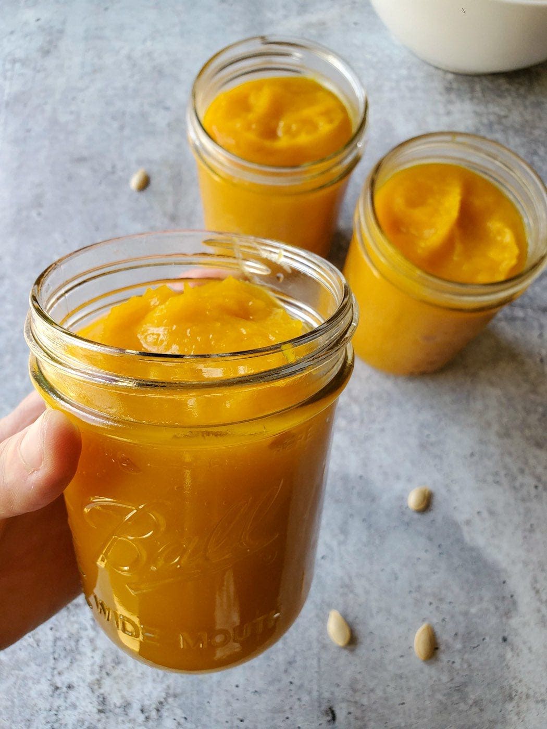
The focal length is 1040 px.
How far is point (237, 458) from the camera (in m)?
0.265
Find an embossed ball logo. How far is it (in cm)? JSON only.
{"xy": [177, 542], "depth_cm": 27.7}
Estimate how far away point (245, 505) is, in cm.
27.5
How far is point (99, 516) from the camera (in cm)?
28.4
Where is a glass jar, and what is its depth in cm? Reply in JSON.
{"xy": [193, 447], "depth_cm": 26.0}
